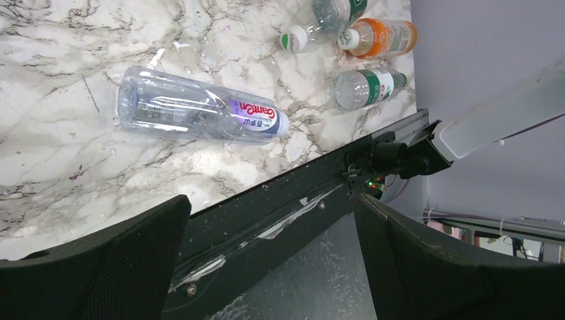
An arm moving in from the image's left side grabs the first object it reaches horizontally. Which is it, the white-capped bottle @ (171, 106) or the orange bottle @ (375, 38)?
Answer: The white-capped bottle.
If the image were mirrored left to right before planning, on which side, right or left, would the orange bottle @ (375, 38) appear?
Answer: Left.
